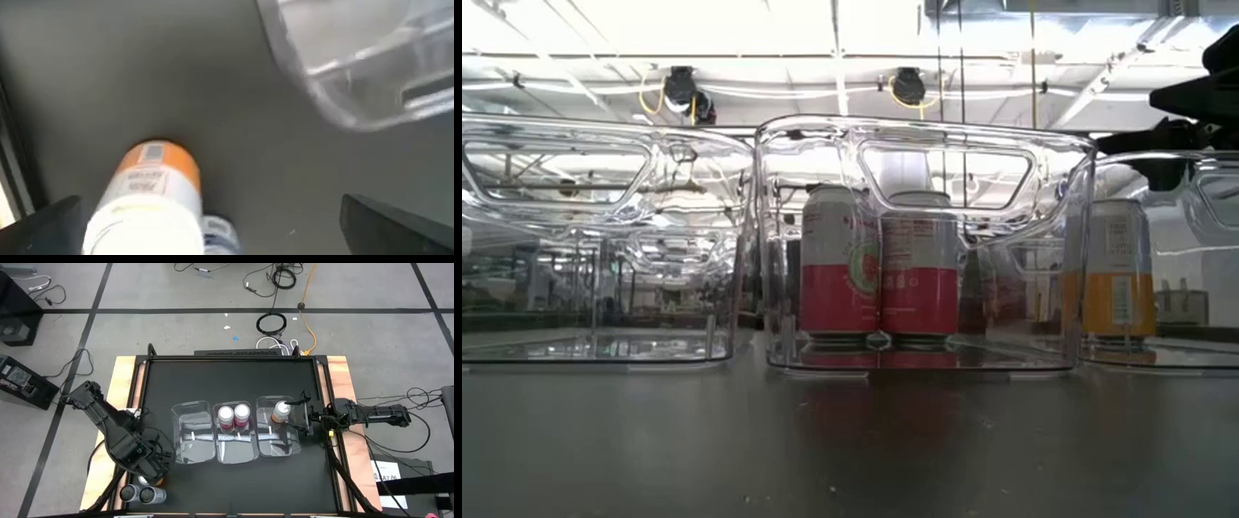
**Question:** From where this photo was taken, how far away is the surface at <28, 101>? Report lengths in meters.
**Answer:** ~0.271 m.

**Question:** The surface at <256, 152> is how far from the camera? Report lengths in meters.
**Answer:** ~0.301 m.

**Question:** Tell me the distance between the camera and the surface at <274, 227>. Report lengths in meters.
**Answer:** ~0.322 m.

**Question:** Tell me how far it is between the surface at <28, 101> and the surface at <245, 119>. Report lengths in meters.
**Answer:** ~0.173 m.

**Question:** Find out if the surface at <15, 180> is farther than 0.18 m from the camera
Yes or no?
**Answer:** Yes.

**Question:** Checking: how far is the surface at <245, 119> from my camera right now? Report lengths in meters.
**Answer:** ~0.293 m.

